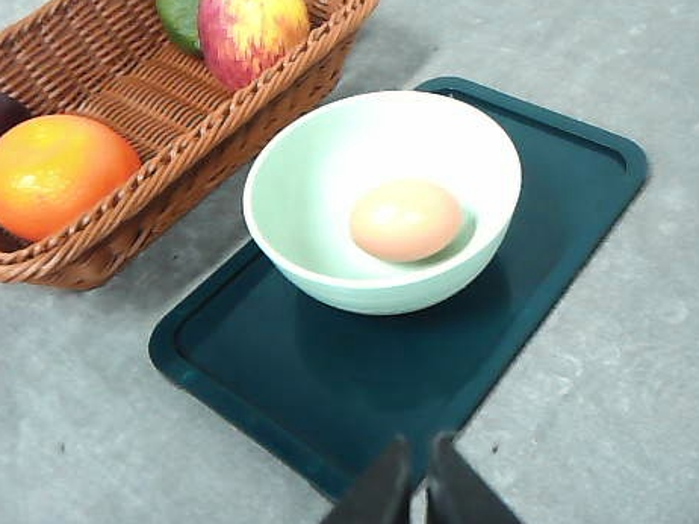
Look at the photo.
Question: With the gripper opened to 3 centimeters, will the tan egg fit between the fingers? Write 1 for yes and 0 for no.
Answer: 0

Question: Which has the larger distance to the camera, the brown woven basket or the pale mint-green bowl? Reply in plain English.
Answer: Comparing how far the brown woven basket and the pale mint-green bowl are from the camera, the farther is the brown woven basket.

